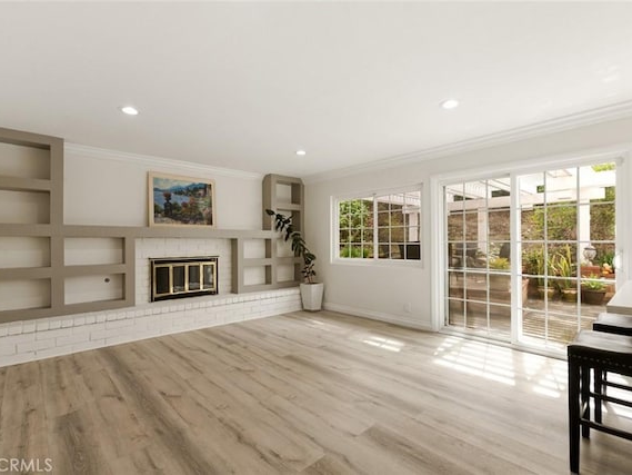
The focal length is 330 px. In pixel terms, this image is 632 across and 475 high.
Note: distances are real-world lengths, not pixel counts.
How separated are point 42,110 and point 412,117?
11.2 feet

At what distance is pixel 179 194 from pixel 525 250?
456cm

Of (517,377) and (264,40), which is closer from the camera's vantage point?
(264,40)

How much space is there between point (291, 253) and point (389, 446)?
440 centimetres

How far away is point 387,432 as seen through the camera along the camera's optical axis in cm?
206

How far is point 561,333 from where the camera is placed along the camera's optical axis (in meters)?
3.38

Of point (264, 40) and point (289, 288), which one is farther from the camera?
point (289, 288)

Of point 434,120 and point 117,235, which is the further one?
point 117,235

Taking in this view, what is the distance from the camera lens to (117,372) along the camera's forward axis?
3032mm

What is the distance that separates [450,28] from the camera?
184cm

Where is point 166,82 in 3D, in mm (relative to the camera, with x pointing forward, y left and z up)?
(2445, 1121, 1152)

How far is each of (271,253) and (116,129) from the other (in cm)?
297

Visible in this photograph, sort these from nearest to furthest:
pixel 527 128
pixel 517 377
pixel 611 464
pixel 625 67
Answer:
pixel 611 464 < pixel 625 67 < pixel 517 377 < pixel 527 128

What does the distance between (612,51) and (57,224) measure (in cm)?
512

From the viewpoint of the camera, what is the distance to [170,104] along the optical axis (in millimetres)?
2820

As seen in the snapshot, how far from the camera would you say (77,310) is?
3.81 metres

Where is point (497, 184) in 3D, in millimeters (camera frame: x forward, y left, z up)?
(3825, -2100, 618)

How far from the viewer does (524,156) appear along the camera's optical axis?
3.52 m

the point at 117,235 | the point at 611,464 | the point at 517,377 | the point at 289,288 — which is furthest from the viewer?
the point at 289,288

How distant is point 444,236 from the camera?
4.28 m

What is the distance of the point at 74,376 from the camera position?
294 cm

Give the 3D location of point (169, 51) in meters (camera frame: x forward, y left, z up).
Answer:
(2.05, 0.92, 1.16)

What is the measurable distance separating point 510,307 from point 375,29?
128 inches
